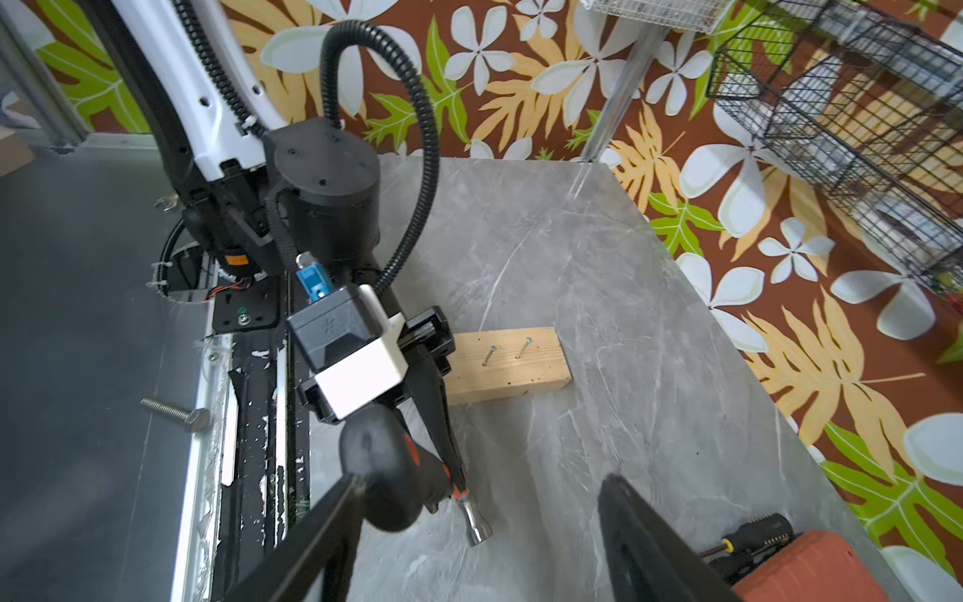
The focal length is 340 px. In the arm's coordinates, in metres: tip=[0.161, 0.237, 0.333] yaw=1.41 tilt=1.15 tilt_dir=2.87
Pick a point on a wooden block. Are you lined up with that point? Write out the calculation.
Wooden block: at (536, 372)
Spot straight below the gripper: (408, 562)
Offset right in the picture ≈ 0.140 m
Offset up in the picture ≈ 0.191 m
Picture right, in the arm's axes = (cos(yaw), sin(yaw)) = (cos(1.41), sin(1.41)) = (0.160, 0.987)
Picture up, in the arm's axes = (-sin(yaw), cos(yaw)) = (-0.987, 0.160)
Move = offset right × picture right + offset up × picture up = 0.140 × (0.160, 0.987) + 0.191 × (-0.987, 0.160) = (-0.166, 0.169) m
Goal = tip + move = (0.161, 0.237) + (-0.166, 0.169) = (-0.005, 0.406) m
Length of the move = √((-0.166)² + 0.169²) = 0.237 m
Lined up (within 0.02 m)? 0.237 ≥ 0.02, so no
